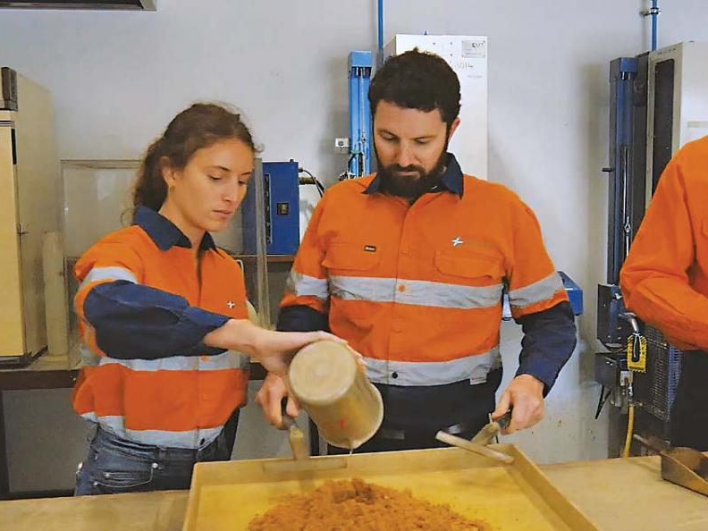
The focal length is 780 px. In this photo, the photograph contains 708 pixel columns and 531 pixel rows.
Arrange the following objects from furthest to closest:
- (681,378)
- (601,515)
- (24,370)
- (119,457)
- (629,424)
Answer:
(629,424) → (24,370) → (681,378) → (119,457) → (601,515)

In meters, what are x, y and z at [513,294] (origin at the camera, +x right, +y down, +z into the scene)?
(0.34, 0.06, 1.66)

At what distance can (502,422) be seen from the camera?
1425mm

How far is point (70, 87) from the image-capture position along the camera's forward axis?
10.1 ft

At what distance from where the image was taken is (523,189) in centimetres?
330

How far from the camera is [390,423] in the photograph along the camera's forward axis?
1619 mm

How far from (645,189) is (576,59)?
634 millimetres

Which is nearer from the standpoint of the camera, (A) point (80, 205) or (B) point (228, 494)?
(B) point (228, 494)

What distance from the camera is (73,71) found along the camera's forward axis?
121 inches

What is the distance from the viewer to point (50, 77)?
3056 millimetres

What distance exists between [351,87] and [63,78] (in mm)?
1106

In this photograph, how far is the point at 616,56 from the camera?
3249 mm

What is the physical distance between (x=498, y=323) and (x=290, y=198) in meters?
1.38

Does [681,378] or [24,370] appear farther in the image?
[24,370]

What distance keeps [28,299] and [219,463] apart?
5.42ft

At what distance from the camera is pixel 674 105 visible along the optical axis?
295cm

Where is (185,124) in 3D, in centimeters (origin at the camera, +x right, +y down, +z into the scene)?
(-34, -28, 159)

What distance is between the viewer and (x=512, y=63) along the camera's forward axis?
323 cm

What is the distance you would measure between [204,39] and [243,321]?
6.90 feet

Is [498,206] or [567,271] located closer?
[498,206]

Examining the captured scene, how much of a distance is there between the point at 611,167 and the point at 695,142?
1462 millimetres

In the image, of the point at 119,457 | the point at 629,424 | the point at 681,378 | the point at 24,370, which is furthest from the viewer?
the point at 629,424

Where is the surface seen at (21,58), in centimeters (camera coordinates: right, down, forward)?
(-126, -79, 304)
